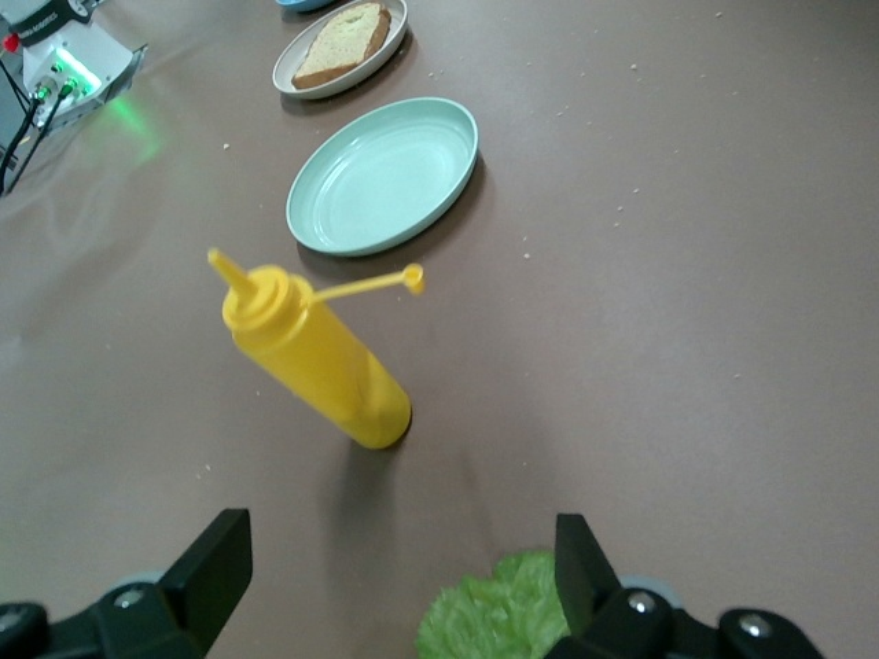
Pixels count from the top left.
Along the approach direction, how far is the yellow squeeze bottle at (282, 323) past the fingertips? approximately 3.4 inches
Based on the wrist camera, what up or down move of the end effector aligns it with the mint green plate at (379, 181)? up 6.4 inches
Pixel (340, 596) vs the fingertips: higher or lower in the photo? lower
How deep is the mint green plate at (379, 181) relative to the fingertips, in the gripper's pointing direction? approximately 14.7 inches
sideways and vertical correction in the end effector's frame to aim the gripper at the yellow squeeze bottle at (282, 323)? left 2.4 inches / up 2.1 inches
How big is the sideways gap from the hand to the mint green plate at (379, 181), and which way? left 1.8 inches
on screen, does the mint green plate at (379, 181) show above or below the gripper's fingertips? above
